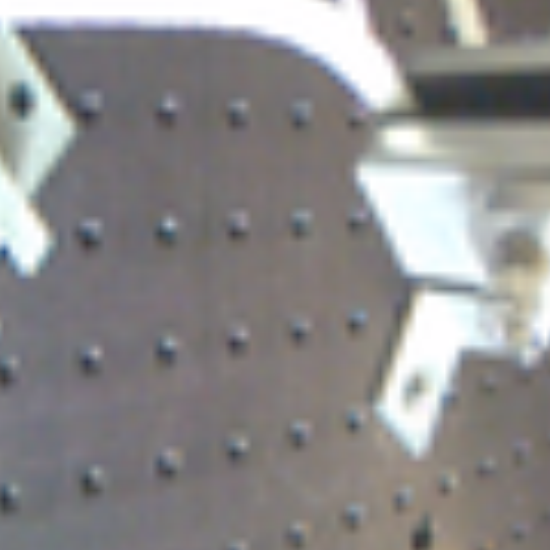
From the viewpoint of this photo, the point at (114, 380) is 25.3 cm away.
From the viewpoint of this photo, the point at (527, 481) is 38.3 cm away.
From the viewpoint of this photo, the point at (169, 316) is 26.3 cm away.
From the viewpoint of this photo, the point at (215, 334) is 27.5 cm away.
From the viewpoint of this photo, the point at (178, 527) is 27.0 cm away.
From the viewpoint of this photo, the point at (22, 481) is 23.7 cm away.
